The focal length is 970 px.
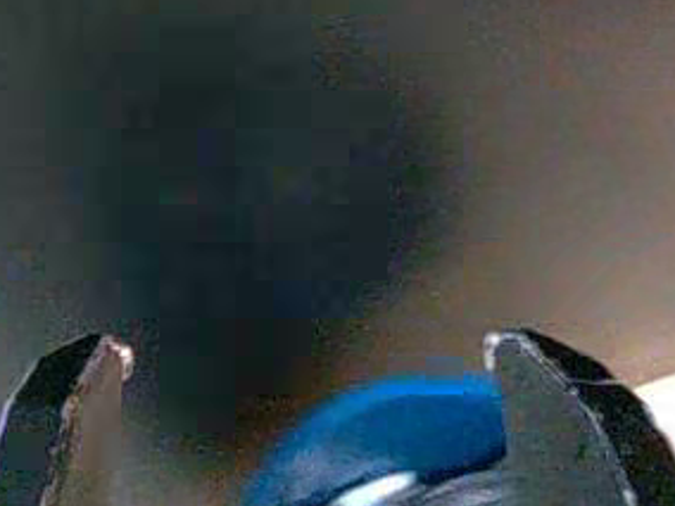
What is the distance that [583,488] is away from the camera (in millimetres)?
90

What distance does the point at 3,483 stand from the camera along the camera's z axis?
7.8cm

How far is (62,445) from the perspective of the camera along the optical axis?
0.270 feet

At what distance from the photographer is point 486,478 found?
2.067ft

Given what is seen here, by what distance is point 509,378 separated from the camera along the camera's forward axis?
0.387ft

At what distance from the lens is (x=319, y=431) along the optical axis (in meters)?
0.59

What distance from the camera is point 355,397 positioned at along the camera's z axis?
1.983 feet

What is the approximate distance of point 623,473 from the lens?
8.4 centimetres
